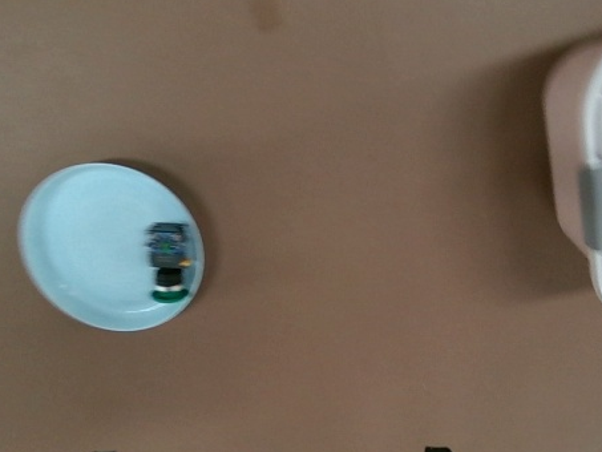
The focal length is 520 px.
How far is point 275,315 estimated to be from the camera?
1.858 feet

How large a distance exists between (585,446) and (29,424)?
69.0cm

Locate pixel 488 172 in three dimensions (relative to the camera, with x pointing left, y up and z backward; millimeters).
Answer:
(-185, 53, -511)

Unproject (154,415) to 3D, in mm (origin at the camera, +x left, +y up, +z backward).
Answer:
(178, -231, -613)

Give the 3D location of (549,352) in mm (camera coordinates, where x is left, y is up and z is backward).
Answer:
(-284, -145, -572)

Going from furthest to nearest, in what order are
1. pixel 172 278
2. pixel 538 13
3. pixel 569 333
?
pixel 569 333 > pixel 172 278 > pixel 538 13

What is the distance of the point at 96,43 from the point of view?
0.485 metres

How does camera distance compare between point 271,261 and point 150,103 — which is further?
point 271,261

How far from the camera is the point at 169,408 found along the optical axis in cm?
60.9

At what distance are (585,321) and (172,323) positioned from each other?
0.461 meters

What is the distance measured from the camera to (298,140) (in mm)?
507

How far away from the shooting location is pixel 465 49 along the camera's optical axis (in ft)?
1.566

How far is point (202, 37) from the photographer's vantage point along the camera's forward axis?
0.481 meters

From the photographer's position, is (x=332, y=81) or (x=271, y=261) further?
(x=271, y=261)

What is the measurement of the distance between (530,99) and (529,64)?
3.1cm

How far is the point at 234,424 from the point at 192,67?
40.9 centimetres

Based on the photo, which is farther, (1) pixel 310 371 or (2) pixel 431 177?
(1) pixel 310 371

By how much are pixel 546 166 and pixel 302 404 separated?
1.231ft

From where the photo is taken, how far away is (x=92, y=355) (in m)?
0.589

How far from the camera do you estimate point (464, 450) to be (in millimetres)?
617

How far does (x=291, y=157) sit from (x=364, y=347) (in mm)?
229

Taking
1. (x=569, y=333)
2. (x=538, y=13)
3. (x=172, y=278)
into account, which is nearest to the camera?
(x=538, y=13)

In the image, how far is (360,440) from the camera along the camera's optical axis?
0.616 metres
